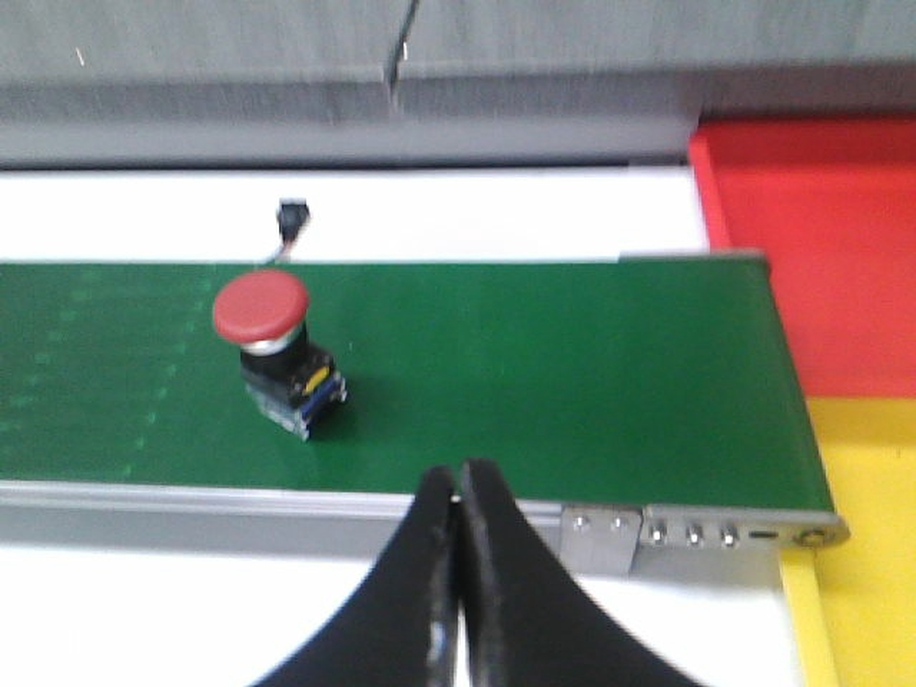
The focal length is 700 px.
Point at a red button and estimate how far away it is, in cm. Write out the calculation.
Position in the image: (262, 304)
Edges: (213, 315), (307, 296)
Apparent size = sqrt((307 - 213)^2 + (315 - 296)^2) = 96 px
Physical size: about 3.9 cm
Distance from the camera = focal length * physical size / apparent size = 700 * 3.9 / 96 = 28.4 cm
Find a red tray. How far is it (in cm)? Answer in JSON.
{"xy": [816, 192], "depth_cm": 51.5}
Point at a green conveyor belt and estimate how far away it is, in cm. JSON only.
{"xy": [624, 382], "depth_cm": 33.4}
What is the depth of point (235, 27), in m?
0.565
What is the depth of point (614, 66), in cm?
48.0
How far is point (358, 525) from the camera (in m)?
0.339
